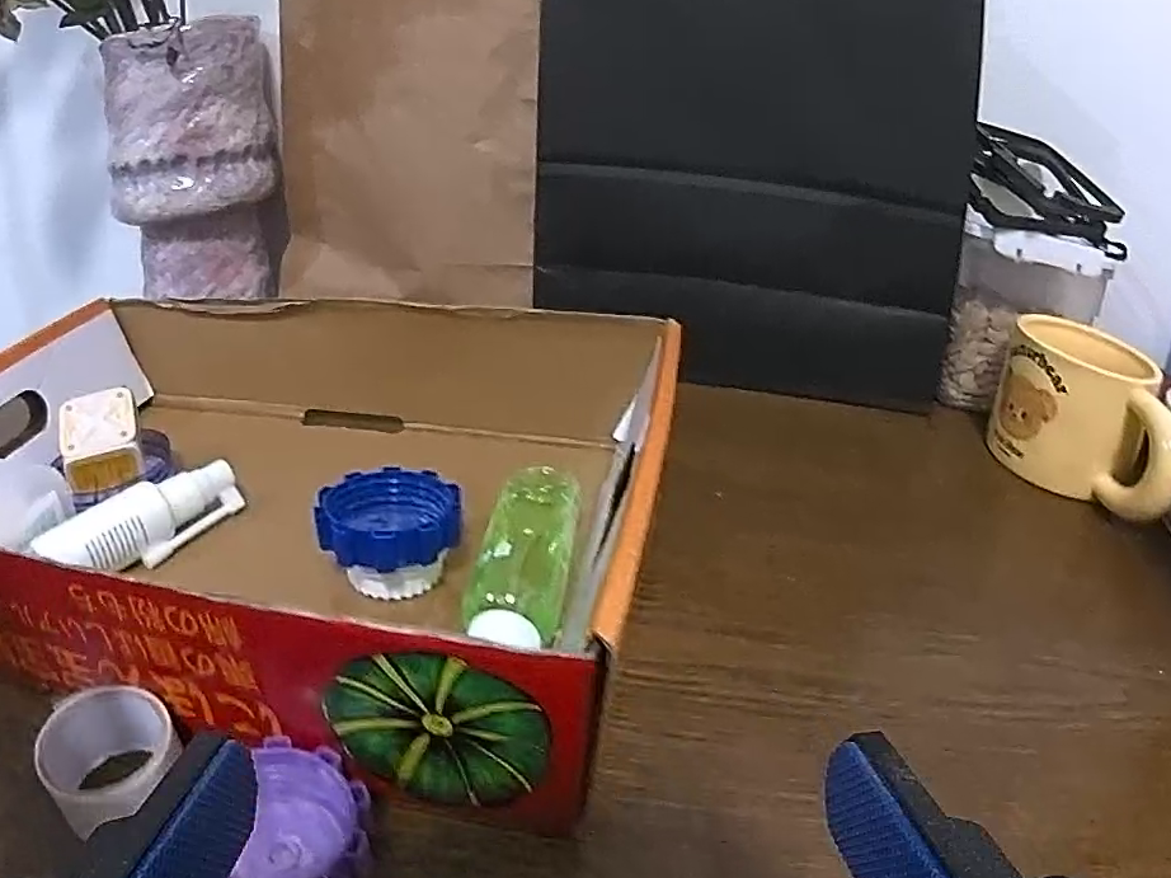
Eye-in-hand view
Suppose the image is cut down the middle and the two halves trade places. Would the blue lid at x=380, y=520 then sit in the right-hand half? yes
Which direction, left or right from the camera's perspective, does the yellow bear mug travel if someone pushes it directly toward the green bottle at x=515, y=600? left
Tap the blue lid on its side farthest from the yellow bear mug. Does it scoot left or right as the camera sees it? right
